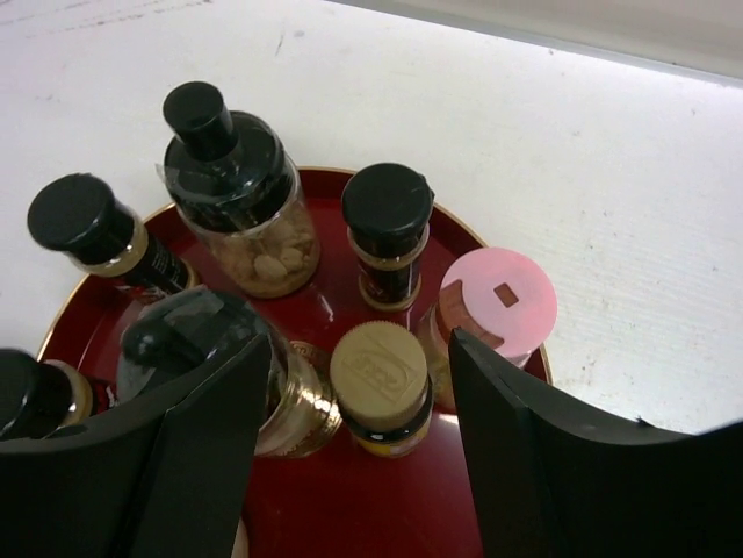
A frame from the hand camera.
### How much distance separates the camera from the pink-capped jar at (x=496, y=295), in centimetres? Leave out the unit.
18.0

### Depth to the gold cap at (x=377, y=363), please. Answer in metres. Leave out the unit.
0.129

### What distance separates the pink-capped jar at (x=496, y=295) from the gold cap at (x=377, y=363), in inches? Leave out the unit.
2.8

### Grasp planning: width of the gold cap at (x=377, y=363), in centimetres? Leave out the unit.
2.7

